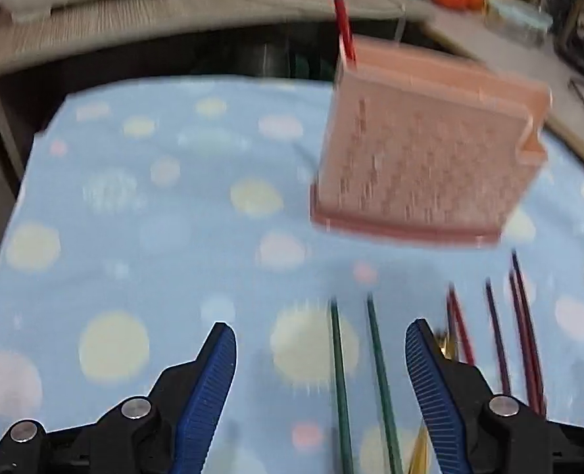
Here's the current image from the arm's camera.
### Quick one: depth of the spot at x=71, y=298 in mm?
267 millimeters

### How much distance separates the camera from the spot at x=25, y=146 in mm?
581 millimeters

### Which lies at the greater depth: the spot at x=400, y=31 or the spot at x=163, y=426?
the spot at x=400, y=31

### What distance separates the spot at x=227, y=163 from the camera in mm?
381 millimeters

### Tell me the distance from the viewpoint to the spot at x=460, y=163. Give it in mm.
279 millimeters

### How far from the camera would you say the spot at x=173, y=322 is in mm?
269 millimeters

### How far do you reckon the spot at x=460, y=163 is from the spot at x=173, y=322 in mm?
237 millimeters

